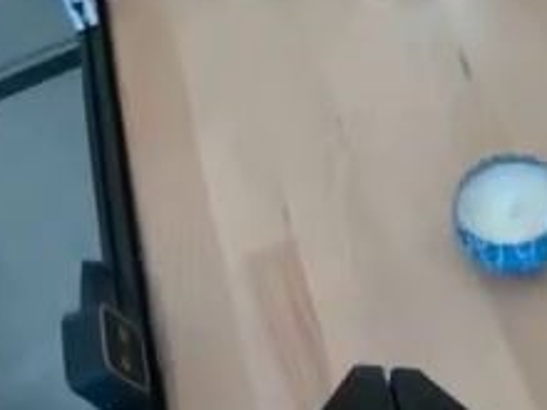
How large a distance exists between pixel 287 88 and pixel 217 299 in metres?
0.162

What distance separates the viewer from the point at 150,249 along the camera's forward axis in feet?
1.721

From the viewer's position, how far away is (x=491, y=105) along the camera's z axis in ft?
1.639

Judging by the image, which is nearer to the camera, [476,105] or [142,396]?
[142,396]

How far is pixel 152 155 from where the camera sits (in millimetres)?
568

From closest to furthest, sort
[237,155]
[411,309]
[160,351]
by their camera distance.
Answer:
[411,309] → [160,351] → [237,155]

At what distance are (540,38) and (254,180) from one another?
20.4 centimetres

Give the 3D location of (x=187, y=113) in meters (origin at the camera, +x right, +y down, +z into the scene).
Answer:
(-0.059, -0.064, 0.579)

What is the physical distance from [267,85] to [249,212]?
0.341ft

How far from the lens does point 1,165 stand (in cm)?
187.0

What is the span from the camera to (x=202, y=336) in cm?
47.5

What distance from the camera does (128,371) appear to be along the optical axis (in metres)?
0.434

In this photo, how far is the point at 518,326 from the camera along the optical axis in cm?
41.7

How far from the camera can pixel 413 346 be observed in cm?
42.9

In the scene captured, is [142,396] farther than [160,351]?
No

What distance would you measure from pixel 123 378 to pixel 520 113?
280mm

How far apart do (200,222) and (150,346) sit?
87 millimetres

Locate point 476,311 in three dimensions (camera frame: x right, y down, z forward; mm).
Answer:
(110, 58, 428)

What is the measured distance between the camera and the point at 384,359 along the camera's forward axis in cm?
43.1

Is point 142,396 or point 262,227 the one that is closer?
point 142,396

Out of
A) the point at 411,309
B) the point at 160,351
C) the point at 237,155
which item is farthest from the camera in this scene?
the point at 237,155

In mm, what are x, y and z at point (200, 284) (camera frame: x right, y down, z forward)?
(-44, 49, 496)

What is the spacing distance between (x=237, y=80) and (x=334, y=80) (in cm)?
7.2
